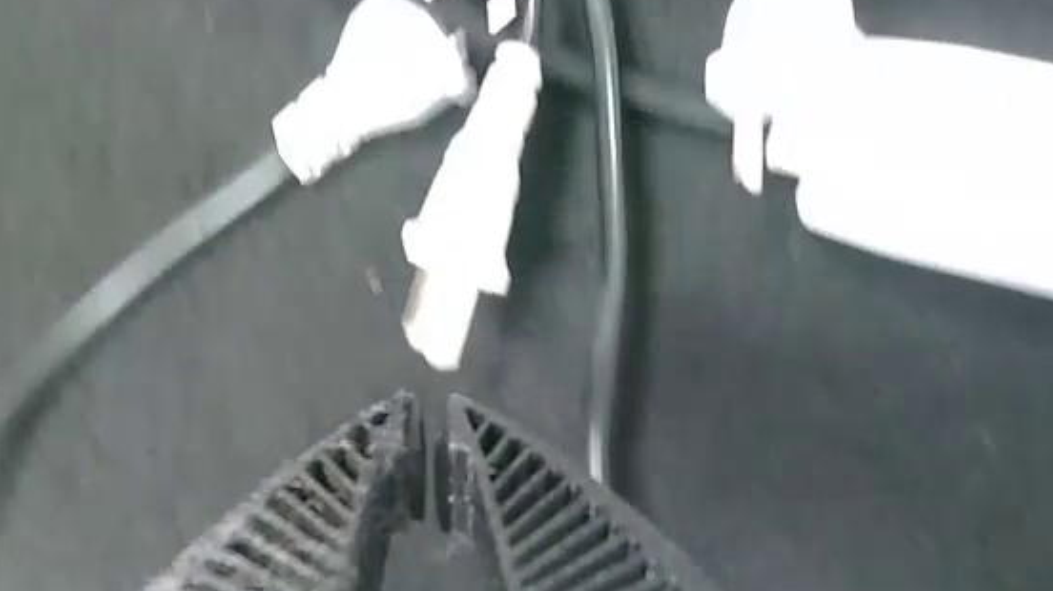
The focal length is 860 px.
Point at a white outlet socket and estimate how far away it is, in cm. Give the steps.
Position in the image: (966, 151)
Endpoints: (930, 270), (978, 50)
Apparent size = √((978 - 930)² + (270 - 50)²) = 225 px
Real size ≈ 3.5 cm
Distance from the camera = focal length · real size / apparent size = 860 · 3.5 / 225 = 13.4 cm
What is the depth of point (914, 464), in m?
0.149
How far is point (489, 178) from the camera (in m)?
0.153
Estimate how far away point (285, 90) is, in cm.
17.6
